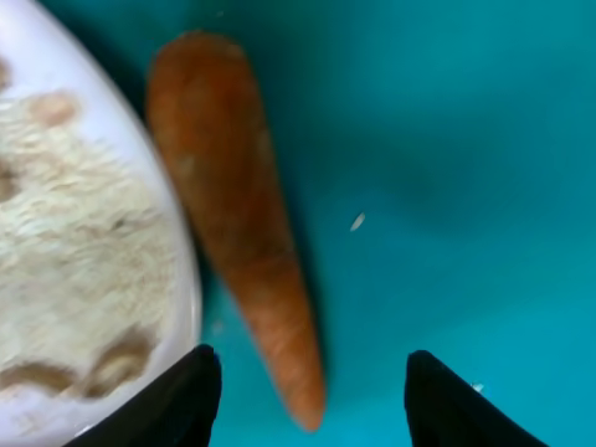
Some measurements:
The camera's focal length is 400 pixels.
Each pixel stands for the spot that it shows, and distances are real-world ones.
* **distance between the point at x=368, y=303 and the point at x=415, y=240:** 1 inch
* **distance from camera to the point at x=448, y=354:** 6 inches
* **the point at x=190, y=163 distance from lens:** 4 inches
